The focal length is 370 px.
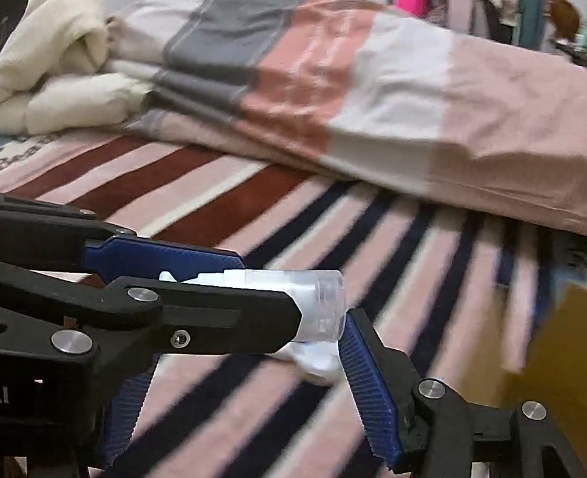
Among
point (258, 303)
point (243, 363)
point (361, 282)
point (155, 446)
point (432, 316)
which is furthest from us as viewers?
point (361, 282)

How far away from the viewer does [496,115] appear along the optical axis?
0.450 metres

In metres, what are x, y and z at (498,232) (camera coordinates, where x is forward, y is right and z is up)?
(0.503, 0.310, 0.005)

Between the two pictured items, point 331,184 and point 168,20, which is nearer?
point 331,184

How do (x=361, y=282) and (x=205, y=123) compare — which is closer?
(x=361, y=282)

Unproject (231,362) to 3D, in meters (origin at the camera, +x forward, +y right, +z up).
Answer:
(0.310, -0.051, -0.108)

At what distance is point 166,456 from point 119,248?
0.203m

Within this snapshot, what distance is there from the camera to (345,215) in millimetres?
505

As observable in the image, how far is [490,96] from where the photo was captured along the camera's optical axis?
1.515ft

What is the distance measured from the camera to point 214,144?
60.0cm

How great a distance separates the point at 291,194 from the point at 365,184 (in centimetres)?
12.4

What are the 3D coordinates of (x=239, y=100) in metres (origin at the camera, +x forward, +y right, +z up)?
(0.567, -0.084, 0.222)

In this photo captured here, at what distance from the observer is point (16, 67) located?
52.9 centimetres

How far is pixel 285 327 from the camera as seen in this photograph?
0.086m

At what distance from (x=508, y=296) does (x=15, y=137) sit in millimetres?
911

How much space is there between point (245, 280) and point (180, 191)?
16.81 inches

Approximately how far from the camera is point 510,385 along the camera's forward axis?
0.654ft

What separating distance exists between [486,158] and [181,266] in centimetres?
45.4

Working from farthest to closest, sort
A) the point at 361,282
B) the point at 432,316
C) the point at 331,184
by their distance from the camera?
the point at 331,184 → the point at 361,282 → the point at 432,316

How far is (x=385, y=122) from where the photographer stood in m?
0.501

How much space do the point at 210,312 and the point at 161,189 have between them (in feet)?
1.535

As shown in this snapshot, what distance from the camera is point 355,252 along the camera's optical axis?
44.4 centimetres

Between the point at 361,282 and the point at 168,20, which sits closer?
the point at 361,282
